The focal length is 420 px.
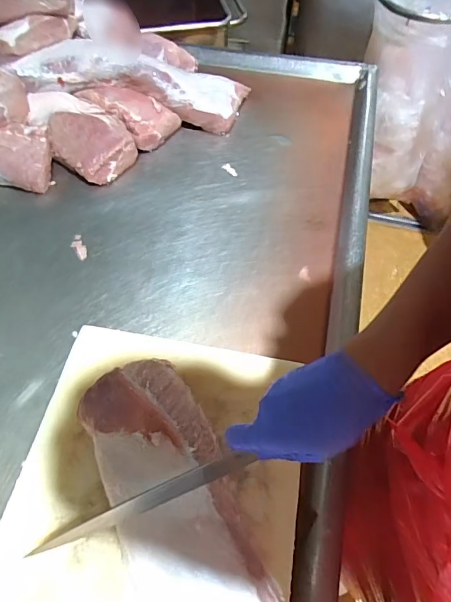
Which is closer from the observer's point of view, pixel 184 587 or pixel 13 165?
pixel 184 587

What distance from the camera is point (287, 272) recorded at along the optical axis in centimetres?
64.7

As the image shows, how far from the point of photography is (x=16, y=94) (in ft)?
2.427

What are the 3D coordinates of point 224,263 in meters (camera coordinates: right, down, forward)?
(-0.002, -0.059, 0.657)

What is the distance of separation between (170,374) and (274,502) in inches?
7.19

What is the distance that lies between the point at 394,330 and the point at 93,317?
41.5cm

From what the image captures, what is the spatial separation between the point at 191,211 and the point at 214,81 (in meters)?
0.326

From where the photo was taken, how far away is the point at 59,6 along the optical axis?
80.2 centimetres

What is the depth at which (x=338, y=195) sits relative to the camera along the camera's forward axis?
0.735m

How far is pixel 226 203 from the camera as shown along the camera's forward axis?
2.394ft

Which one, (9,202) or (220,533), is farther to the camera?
(9,202)

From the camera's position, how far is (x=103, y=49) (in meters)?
0.807

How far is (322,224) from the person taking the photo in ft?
2.306

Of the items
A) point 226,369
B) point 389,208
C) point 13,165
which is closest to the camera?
point 226,369

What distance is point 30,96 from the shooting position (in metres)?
0.775

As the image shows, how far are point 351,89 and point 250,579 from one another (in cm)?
94.2

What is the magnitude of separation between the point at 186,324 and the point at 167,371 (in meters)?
0.111

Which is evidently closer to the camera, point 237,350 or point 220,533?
point 220,533

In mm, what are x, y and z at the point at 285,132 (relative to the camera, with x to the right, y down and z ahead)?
(122, -341, 845)

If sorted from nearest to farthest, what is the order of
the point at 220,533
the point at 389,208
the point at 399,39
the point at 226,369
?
the point at 220,533, the point at 226,369, the point at 399,39, the point at 389,208

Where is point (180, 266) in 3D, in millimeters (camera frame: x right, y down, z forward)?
(-70, -54, 654)

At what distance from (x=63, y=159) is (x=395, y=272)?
1.398m

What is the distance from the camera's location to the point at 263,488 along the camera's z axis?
18.15 inches
